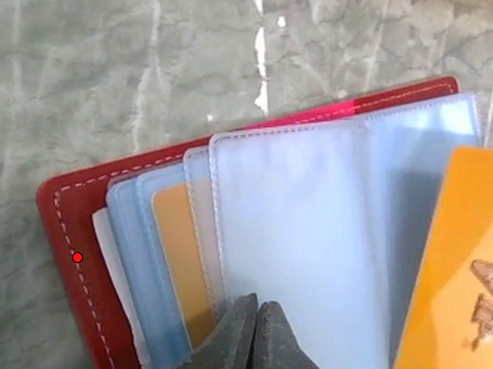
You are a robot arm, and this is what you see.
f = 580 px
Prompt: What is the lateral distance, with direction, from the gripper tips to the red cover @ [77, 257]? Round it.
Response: left: 4 cm

